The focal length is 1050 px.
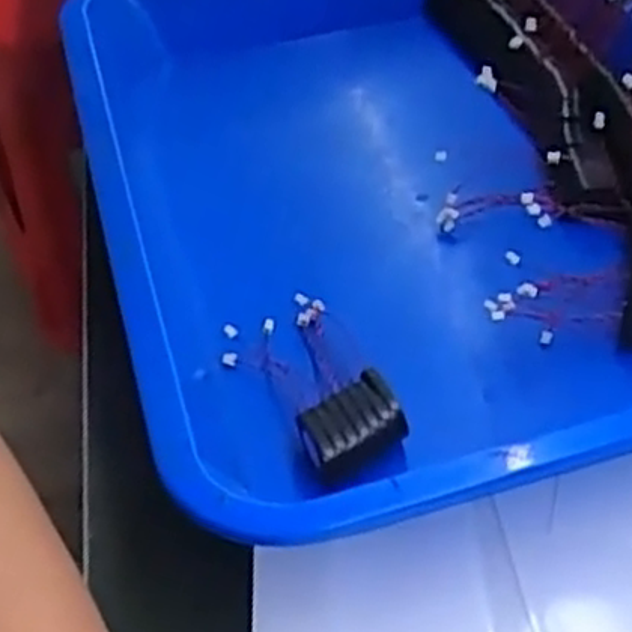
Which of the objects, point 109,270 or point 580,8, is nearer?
point 109,270

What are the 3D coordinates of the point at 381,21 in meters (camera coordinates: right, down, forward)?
(0.037, -0.162, 0.583)

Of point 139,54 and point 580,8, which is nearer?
point 580,8

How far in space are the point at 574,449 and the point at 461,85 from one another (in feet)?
0.809

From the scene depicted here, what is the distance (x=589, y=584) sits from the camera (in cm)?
33.0

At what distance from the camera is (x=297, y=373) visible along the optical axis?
396 millimetres

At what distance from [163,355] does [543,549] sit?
14.2 centimetres

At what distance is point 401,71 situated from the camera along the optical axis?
0.560 m

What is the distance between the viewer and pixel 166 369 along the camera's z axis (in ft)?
1.162

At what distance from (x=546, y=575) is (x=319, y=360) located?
12.2 cm

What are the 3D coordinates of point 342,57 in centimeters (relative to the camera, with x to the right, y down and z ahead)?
(1.5, -13.9, 57.2)

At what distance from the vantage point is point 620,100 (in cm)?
47.2

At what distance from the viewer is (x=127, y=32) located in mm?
554

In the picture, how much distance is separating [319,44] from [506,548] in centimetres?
33.2

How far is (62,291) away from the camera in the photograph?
136.8 cm

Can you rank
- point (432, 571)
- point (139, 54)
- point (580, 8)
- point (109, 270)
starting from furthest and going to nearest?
point (139, 54)
point (580, 8)
point (109, 270)
point (432, 571)

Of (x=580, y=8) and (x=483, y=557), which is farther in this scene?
(x=580, y=8)

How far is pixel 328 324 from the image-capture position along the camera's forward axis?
1.351 ft

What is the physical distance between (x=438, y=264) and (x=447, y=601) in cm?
16.2

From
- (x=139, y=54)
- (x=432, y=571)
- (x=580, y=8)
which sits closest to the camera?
(x=432, y=571)

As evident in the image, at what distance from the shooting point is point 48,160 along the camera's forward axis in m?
1.235

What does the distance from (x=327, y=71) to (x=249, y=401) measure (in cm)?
23.7

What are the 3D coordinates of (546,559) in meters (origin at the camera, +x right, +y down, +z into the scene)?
(0.076, 0.080, 0.339)
